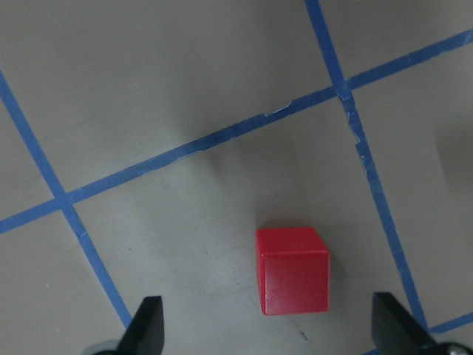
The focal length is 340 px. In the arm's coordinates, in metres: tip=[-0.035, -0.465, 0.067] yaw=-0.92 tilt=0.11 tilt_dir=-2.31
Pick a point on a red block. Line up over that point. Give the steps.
Red block: pixel (293, 255)
Going straight down, the gripper lands at: (255, 247)
Gap right in the image ~ 0.023 m
Gap up in the image ~ -0.001 m
Image right, in the arm's axes = (cos(yaw), sin(yaw)) = (cos(-0.92), sin(-0.92)) = (0.606, -0.796)
Image up, in the arm's axes = (-sin(yaw), cos(yaw)) = (0.796, 0.606)
Move = gap right * image right + gap up * image up = 0.023 * (0.606, -0.796) + (-0.001) * (0.796, 0.606) = (0.013, -0.019) m
Target = tip + move = (-0.035, -0.465) + (0.013, -0.019) = (-0.022, -0.484) m
Distance to move = sqrt(0.013**2 + (-0.019)**2) = 0.023 m
Lined up before moving (within 0.02 m)? 0.023 >= 0.02, so no
